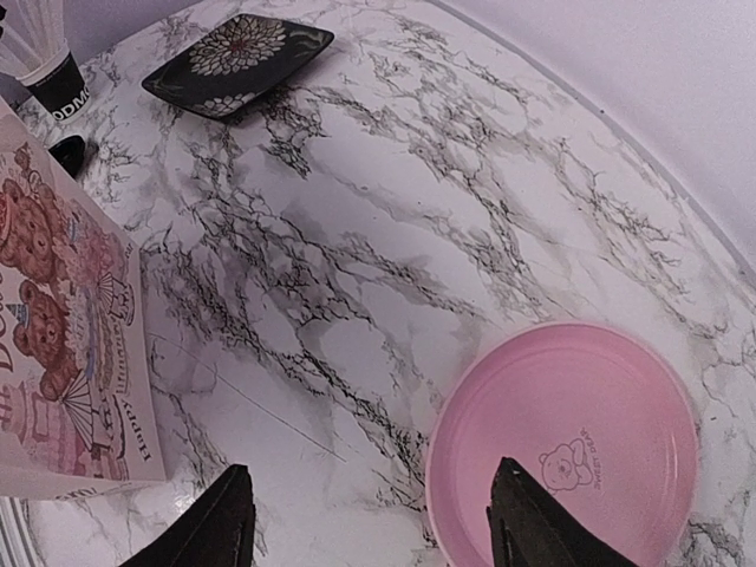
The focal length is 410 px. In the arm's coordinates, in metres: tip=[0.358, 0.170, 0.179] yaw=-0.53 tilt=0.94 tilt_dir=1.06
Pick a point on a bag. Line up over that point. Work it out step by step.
Bag: at (77, 416)
Spot straight below the gripper: (379, 483)
Offset right in the image ≈ -0.164 m
Offset up in the image ≈ 0.021 m
Image right, in the arm's axes = (cos(yaw), sin(yaw)) = (cos(-0.53), sin(-0.53)) = (0.863, -0.506)
Image up, in the arm's axes = (-sin(yaw), cos(yaw)) = (0.506, 0.863)
Move = offset right × image right + offset up × image up = -0.164 × (0.863, -0.506) + 0.021 × (0.506, 0.863) = (-0.131, 0.101) m
New position = tip + move = (0.358, 0.170) + (-0.131, 0.101) = (0.227, 0.271) m
Distance to move = √((-0.131)² + 0.101²) = 0.165 m
Lined up already (within 0.02 m)? 0.165 ≥ 0.02, so no
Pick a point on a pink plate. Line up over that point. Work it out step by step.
Pink plate: at (573, 401)
Spot straight below the gripper: (379, 483)
Offset right in the image ≈ 0.137 m
Offset up in the image ≈ 0.045 m
Image right, in the arm's axes = (cos(yaw), sin(yaw)) = (cos(-0.53), sin(-0.53)) = (0.863, -0.506)
Image up, in the arm's axes = (-sin(yaw), cos(yaw)) = (0.506, 0.863)
Move = offset right × image right + offset up × image up = 0.137 × (0.863, -0.506) + 0.045 × (0.506, 0.863) = (0.141, -0.030) m
New position = tip + move = (0.358, 0.170) + (0.141, -0.030) = (0.499, 0.140) m
Distance to move = √(0.141² + (-0.030)²) = 0.144 m
Lined up already (within 0.02 m)? 0.144 ≥ 0.02, so no
